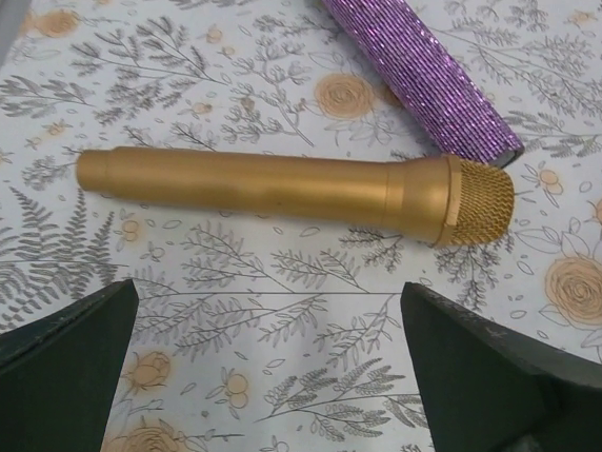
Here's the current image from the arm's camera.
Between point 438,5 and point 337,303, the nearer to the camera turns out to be point 337,303.
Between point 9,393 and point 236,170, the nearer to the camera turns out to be point 9,393.
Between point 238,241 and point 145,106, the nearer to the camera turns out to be point 238,241.
